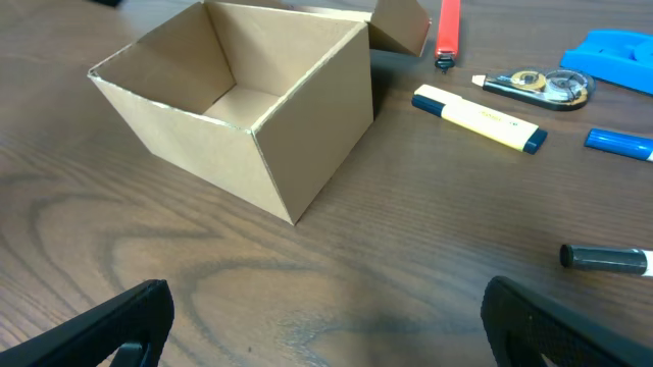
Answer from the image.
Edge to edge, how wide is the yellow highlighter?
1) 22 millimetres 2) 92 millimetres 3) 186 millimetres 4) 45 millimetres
1
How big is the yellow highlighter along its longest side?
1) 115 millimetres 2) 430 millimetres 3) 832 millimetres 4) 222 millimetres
1
